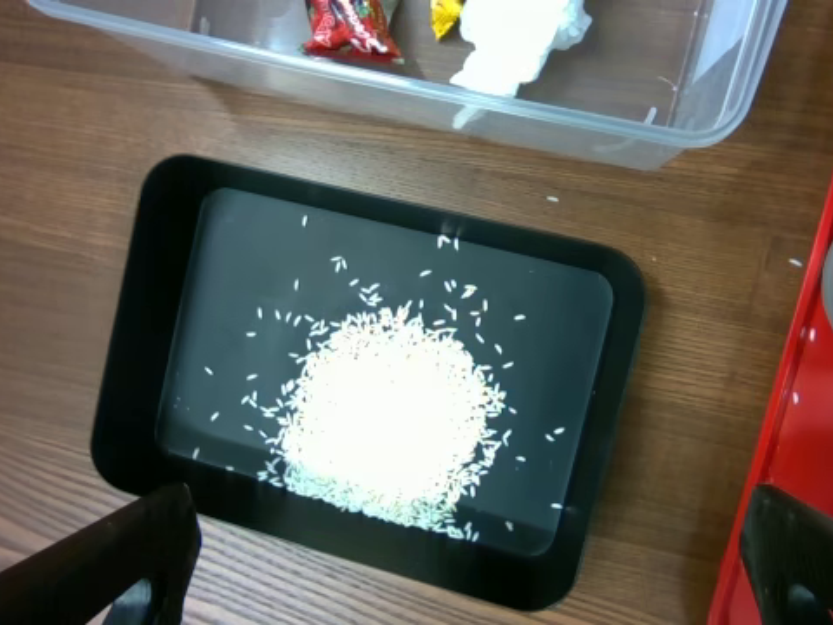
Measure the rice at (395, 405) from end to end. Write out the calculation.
Physical size: about 11.6 cm
Opposite edges: (365, 513), (419, 319)
Size in the image = sqrt((419 - 365)^2 + (513 - 319)^2) = 201 px
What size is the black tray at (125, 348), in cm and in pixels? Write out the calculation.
Physical size: about 28.0 cm
Opposite edges: (115, 322), (613, 439)
Size in the image = sqrt((613 - 115)^2 + (439 - 322)^2) = 512 px
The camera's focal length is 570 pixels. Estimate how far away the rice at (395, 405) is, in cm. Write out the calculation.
Distance from the camera = focal length * physical size / size in the image = 570 * 11.6 / 201 = 32.9 cm
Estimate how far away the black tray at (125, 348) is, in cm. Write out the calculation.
Distance from the camera = focal length * physical size / size in the image = 570 * 28.0 / 512 = 31.2 cm
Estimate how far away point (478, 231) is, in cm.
31.3
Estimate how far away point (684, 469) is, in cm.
30.8
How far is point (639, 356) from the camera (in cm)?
31.0
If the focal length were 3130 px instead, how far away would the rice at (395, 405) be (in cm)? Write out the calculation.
Distance from the camera = focal length * physical size / size in the image = 3130 * 11.6 / 201 = 180.6 cm
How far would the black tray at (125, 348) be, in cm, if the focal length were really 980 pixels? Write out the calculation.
Distance from the camera = focal length * physical size / size in the image = 980 * 28.0 / 512 = 53.6 cm
